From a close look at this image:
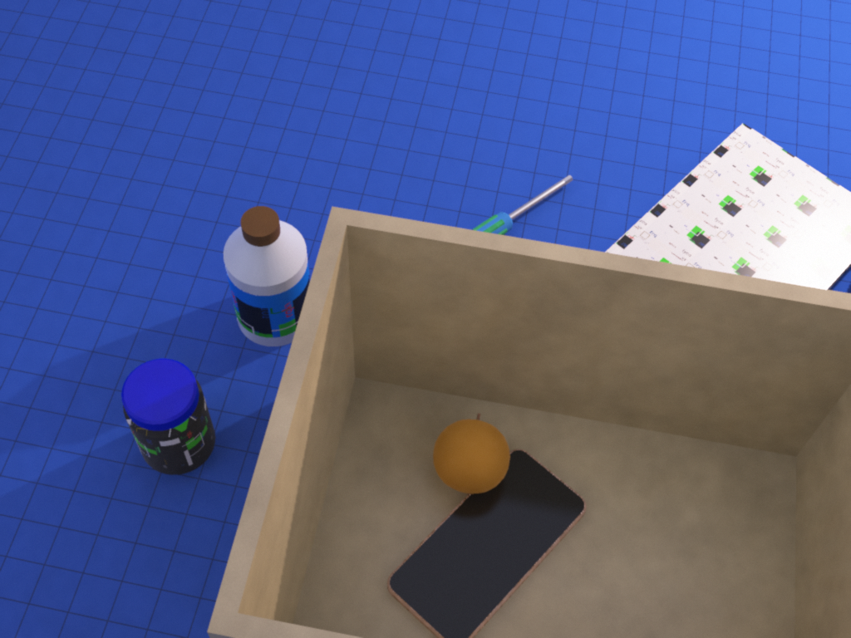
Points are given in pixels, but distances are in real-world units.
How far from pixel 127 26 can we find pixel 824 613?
871 mm

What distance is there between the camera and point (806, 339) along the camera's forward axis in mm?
766

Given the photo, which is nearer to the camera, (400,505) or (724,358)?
(724,358)

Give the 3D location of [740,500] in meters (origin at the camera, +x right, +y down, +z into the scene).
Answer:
(0.254, 0.146, 0.889)

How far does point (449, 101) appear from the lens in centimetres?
111.0

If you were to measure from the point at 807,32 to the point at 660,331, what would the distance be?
1.809ft

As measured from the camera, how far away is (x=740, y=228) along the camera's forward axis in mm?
1018

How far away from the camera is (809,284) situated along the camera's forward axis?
987 mm

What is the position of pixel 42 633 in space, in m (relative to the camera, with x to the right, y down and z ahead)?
(-0.285, 0.234, 0.820)

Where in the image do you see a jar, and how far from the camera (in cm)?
[168,416], 81.2 cm

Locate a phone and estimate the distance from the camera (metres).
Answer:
(486, 549), 0.852 metres

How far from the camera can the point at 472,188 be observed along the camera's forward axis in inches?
41.46

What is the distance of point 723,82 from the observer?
1.135 m

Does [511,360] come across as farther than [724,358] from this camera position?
Yes

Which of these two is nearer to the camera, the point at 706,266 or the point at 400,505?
the point at 400,505

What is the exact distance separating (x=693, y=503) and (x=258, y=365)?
0.380 meters

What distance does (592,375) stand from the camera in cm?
86.1

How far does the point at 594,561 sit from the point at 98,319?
471 mm

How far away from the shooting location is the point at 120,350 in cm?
94.9
